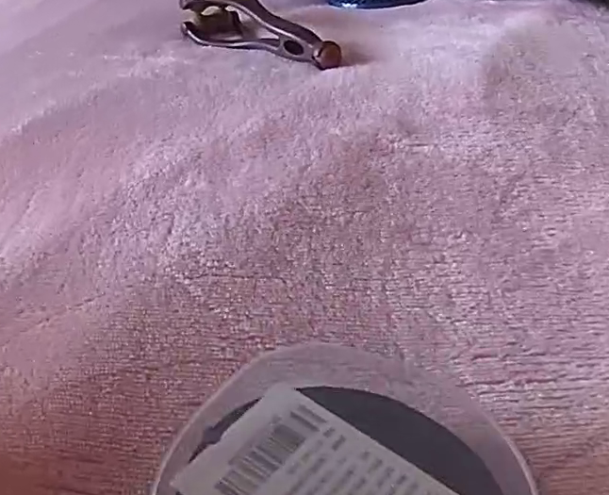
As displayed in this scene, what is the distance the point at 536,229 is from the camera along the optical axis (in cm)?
17.4

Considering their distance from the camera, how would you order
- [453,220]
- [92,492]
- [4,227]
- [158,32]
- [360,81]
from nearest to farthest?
[92,492] < [453,220] < [4,227] < [360,81] < [158,32]

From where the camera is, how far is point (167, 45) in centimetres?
33.0

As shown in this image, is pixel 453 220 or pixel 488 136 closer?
pixel 453 220

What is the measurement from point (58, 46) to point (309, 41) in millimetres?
193

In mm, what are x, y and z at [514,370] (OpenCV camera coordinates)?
(53, 30, 137)

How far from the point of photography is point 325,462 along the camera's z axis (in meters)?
0.096

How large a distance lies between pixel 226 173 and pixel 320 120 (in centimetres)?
4.8

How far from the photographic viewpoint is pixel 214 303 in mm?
160

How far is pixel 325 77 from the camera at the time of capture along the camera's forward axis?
263 mm

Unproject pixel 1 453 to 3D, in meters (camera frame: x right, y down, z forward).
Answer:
(-0.081, 0.049, 0.130)

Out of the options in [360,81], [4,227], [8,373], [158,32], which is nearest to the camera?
[8,373]

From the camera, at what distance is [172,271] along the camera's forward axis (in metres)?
0.172

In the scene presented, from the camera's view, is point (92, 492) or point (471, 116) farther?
point (471, 116)

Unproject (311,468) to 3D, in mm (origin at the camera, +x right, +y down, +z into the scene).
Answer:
(1, 38, 96)

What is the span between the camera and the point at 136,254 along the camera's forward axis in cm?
18.0

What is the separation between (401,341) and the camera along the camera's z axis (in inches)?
5.74

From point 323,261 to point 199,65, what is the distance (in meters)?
0.176

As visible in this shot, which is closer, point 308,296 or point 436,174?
point 308,296

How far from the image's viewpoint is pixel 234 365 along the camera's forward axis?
0.471 ft

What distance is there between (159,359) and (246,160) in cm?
9.2

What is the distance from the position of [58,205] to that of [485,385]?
167mm

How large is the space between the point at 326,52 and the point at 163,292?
6.31 inches
